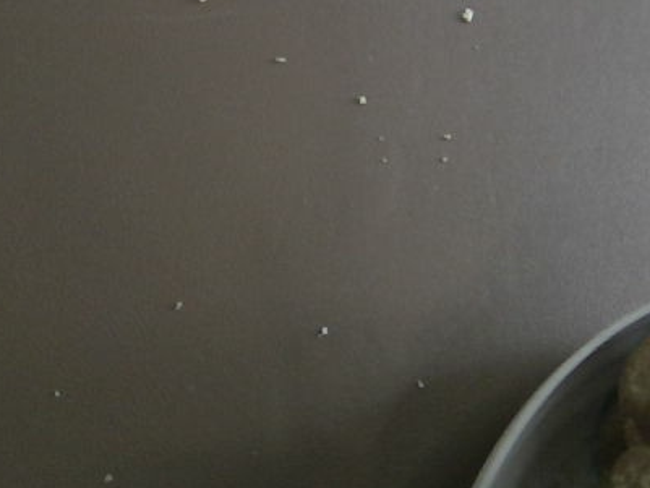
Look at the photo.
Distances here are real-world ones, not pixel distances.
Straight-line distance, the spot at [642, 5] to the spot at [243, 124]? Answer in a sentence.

They're about 13.6 cm apart.

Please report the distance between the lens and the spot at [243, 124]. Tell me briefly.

Roughly 18.8 cm.

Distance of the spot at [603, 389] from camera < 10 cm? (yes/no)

No

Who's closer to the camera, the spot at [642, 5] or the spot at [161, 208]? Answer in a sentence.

Pretty sure it's the spot at [161, 208].

